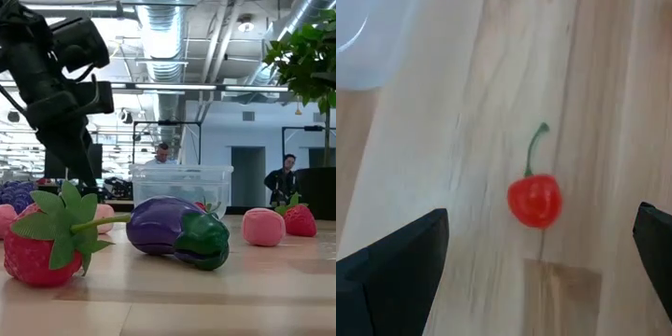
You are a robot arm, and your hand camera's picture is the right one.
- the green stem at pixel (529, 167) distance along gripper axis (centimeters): 5.6
